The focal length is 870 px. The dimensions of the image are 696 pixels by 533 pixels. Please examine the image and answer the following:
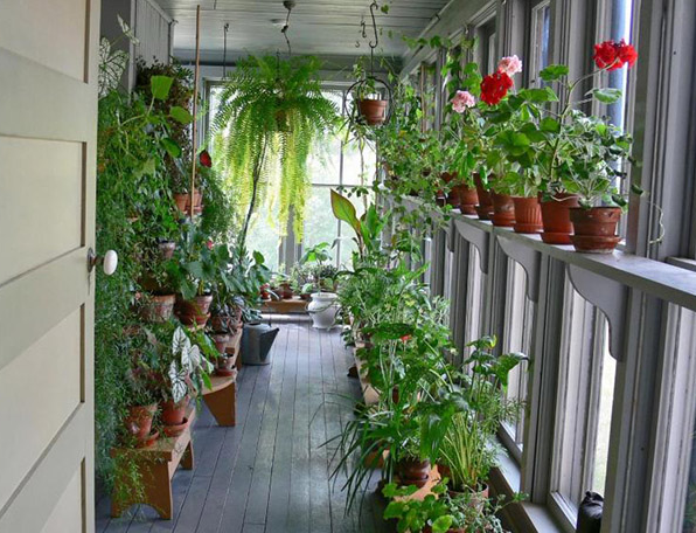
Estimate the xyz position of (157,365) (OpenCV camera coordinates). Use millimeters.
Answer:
(-794, 410, 3621)

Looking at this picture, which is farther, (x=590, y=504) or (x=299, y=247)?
(x=299, y=247)

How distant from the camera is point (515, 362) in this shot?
279cm

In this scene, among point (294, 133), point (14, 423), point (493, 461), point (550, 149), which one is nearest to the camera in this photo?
point (14, 423)

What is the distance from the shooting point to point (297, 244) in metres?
8.43

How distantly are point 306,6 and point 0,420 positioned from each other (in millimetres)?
4285

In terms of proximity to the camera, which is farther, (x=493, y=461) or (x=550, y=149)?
(x=493, y=461)

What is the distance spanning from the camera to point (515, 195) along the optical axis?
2634mm

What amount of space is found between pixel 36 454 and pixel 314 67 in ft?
15.3

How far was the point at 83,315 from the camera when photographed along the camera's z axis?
7.36ft

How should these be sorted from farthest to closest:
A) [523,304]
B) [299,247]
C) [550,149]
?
[299,247] > [523,304] > [550,149]

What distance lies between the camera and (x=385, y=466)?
3393 millimetres

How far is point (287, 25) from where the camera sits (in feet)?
19.7

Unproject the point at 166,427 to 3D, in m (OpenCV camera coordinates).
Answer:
(-0.79, 0.69, 3.77)

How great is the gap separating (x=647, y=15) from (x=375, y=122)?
10.2ft

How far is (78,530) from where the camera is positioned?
227 centimetres

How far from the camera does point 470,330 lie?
4646mm

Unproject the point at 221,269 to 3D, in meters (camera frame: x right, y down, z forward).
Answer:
(-0.70, 0.02, 4.78)

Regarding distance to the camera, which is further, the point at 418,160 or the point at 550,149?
the point at 418,160

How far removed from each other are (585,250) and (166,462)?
7.06 ft

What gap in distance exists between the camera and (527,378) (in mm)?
3353

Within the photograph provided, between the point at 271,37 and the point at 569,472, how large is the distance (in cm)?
481

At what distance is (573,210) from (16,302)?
1252 millimetres
